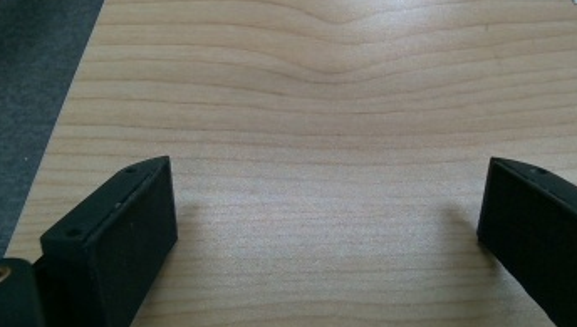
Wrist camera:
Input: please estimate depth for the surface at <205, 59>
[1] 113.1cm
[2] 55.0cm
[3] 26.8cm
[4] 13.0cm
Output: 4
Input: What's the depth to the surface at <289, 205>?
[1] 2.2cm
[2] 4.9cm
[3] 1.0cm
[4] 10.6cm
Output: 4
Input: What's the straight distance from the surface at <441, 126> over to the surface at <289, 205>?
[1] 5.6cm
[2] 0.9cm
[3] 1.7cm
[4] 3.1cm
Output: 1
